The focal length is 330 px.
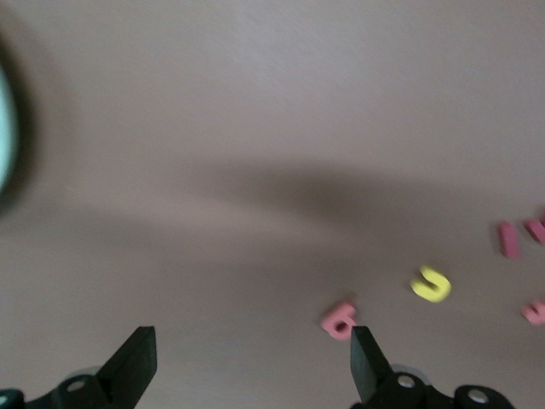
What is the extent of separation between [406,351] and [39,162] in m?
0.348

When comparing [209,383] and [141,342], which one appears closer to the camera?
[141,342]

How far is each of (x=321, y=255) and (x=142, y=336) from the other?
6.39 inches

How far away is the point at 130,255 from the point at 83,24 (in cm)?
17.9

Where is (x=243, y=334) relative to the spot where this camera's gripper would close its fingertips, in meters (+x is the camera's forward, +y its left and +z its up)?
(0.133, 0.018, -0.052)

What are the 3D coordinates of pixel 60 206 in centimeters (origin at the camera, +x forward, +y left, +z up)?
(27.5, 18.1, 0.1)

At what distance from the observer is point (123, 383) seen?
0.387ft

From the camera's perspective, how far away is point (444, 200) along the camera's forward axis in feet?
0.813

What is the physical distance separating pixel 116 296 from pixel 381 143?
0.855 ft

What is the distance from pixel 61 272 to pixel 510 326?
0.392m

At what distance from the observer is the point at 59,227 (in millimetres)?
281

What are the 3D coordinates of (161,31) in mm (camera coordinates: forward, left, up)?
(229, 80, 124)

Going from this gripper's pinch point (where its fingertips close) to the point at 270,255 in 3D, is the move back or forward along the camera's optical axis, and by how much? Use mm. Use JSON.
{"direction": "forward", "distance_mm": 108}

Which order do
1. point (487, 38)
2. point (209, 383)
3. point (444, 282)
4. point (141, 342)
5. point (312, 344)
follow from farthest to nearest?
1. point (209, 383)
2. point (312, 344)
3. point (444, 282)
4. point (487, 38)
5. point (141, 342)

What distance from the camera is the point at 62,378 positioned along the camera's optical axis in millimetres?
331

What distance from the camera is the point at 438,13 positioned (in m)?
0.212

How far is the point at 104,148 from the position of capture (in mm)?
257

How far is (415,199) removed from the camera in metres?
0.249

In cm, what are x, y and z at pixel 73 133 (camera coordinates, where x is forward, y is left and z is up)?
(25.5, 15.7, 5.8)

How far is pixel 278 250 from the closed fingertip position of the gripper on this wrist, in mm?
111

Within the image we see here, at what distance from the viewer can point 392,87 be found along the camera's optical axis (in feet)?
0.746

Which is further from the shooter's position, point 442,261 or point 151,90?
point 442,261

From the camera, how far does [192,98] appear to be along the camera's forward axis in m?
0.241

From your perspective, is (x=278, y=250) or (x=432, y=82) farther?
(x=278, y=250)

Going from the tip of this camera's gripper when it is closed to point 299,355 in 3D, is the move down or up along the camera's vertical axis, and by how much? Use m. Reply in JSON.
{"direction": "down", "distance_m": 0.072}

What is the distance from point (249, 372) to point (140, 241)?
0.159 m

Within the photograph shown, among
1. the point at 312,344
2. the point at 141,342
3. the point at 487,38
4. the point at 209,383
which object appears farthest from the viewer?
the point at 209,383
